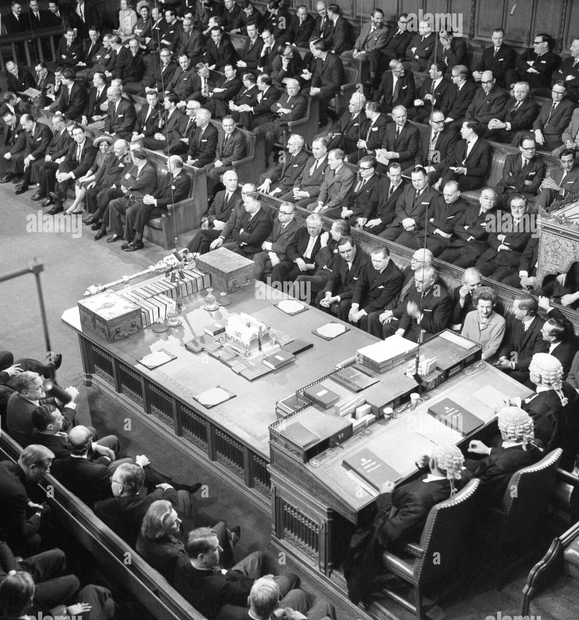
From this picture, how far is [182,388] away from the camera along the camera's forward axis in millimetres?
5543

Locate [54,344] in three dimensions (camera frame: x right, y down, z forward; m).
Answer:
(-1.96, 0.29, 7.17)

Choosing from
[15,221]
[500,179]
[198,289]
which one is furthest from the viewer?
[15,221]

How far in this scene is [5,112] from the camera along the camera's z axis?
10.9 meters

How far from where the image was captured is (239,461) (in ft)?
17.7

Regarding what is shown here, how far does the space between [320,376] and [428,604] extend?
64.8 inches

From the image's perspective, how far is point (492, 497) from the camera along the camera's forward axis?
173 inches

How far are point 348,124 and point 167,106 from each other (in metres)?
2.26

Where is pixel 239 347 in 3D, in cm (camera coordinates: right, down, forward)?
(-34, 25, 585)

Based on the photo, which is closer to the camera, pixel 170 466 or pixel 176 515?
pixel 176 515

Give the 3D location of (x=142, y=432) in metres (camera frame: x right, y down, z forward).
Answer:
(-1.03, 0.86, 6.01)

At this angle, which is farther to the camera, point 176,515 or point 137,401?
point 137,401

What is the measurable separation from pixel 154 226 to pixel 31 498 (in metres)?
4.59

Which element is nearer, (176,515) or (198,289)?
(176,515)

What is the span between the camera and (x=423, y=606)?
435 cm

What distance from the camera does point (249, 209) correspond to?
7.75 m

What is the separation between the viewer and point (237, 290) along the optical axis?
6.63 meters

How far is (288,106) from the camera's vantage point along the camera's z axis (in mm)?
9655

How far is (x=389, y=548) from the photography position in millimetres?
4251

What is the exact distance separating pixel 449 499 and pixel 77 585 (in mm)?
1772

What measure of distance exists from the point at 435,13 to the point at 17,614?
902 cm

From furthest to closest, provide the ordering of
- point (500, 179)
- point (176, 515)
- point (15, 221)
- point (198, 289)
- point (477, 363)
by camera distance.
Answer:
point (15, 221)
point (500, 179)
point (198, 289)
point (477, 363)
point (176, 515)

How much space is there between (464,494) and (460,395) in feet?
3.68
